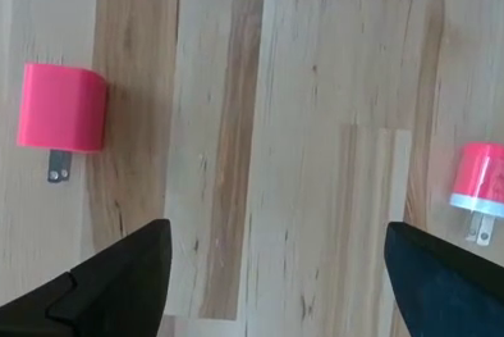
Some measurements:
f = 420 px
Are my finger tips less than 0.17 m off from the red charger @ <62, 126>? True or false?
True.
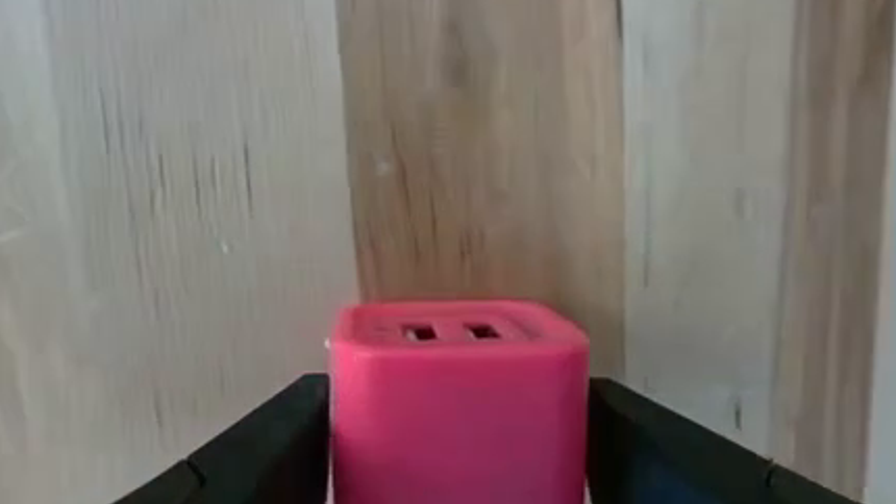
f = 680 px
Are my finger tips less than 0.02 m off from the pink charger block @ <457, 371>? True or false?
False.
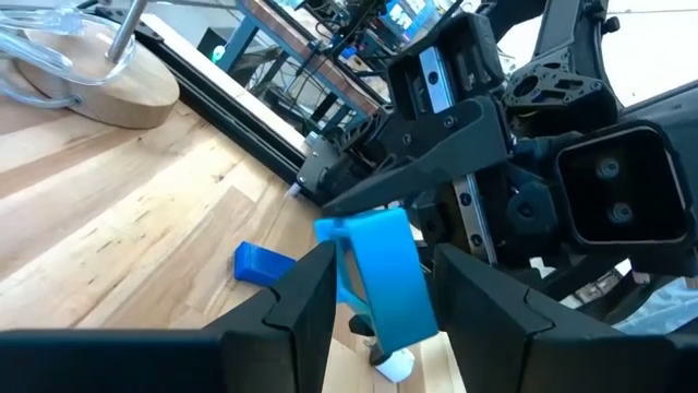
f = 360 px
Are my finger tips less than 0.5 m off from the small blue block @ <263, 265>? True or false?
True.
